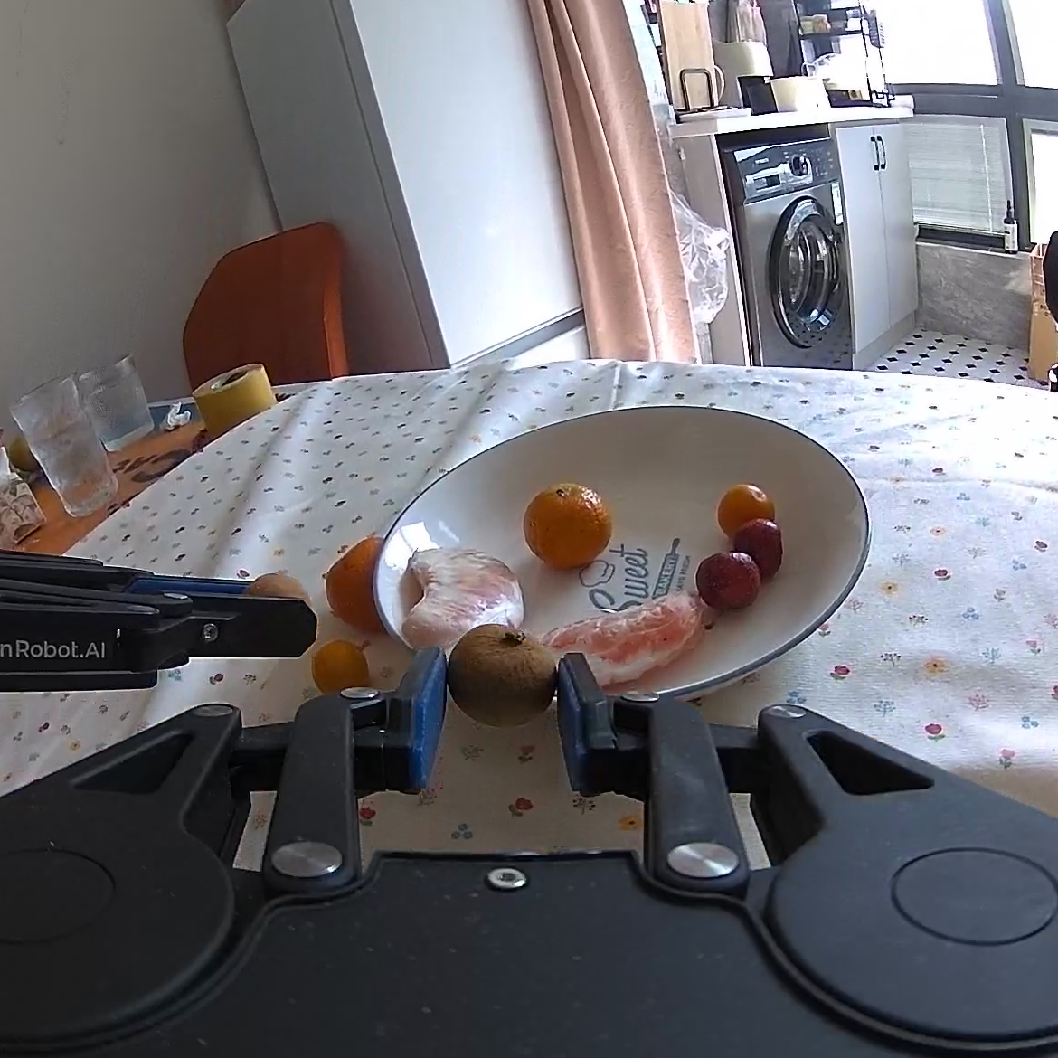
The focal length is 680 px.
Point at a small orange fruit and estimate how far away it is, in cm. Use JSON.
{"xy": [569, 520], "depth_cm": 29.4}
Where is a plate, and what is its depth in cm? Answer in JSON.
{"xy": [665, 467], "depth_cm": 33.8}
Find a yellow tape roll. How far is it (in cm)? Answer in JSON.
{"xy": [232, 397], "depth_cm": 61.4}
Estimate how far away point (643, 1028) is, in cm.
3.7
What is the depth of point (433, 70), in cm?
94.9
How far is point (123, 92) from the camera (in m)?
1.059
